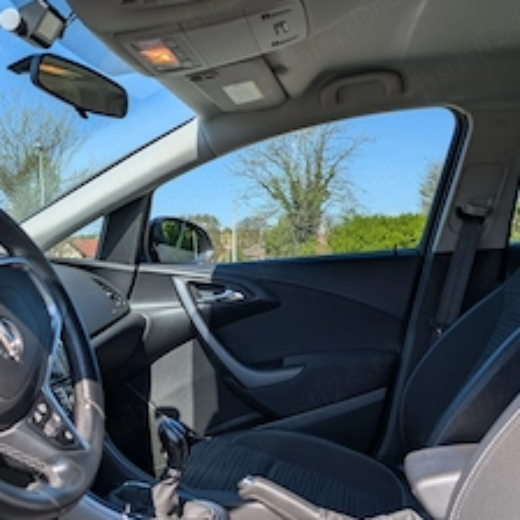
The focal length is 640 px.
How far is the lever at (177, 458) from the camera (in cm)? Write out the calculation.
Endpoints: (175, 417), (175, 519)
Physical span ≈ 15.9 cm
Span in the image = 519 - 417 = 102 px
Distance from the camera = focal length · physical span / span in the image = 640 · 15.9 / 102 = 99.8 cm
